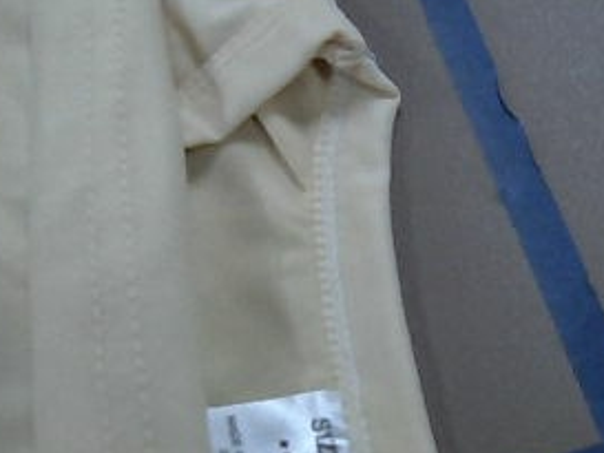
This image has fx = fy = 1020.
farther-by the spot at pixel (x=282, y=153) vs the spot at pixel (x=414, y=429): 4.3 centimeters
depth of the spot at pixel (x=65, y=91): 23.0 centimeters
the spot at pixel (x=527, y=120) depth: 21.4 centimeters
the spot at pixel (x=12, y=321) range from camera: 21.6 centimeters
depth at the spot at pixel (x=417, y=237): 20.6 centimeters
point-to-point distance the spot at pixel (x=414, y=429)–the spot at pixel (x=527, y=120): 7.4 centimeters
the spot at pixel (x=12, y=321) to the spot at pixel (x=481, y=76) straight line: 11.0 centimeters
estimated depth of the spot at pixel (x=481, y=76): 22.3 centimeters
